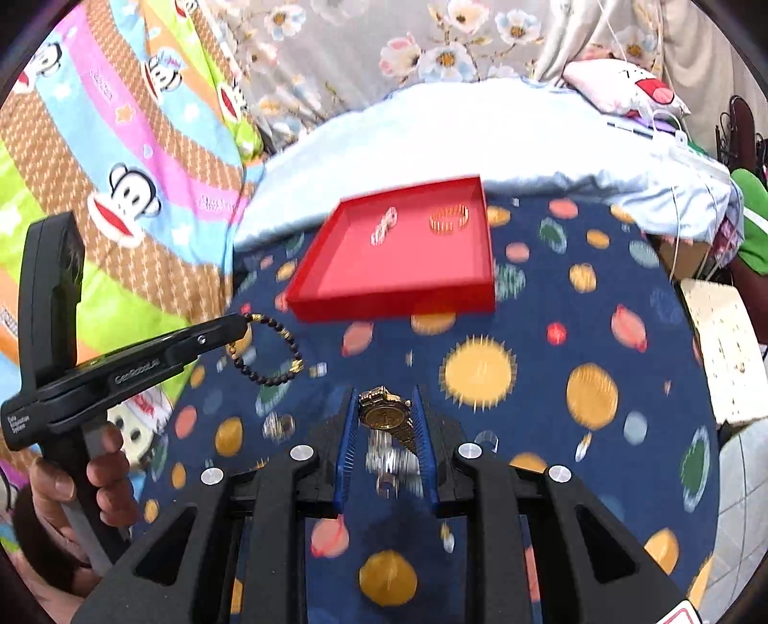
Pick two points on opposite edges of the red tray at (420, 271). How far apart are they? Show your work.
Real size ≈ 25.2 cm
Edges: (305, 255), (490, 243)
Size in pixels = √((490 - 305)² + (255 - 243)²) = 185 px
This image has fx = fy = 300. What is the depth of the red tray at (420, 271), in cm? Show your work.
Distance from the camera = focal length × real size / size in pixels = 300 × 25.2 / 185 = 40.9 cm
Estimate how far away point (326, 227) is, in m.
0.438
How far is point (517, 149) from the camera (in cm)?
46.3
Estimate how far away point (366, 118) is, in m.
0.903
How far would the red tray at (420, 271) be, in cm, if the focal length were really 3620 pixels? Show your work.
Distance from the camera = focal length × real size / size in pixels = 3620 × 25.2 / 185 = 493.1 cm
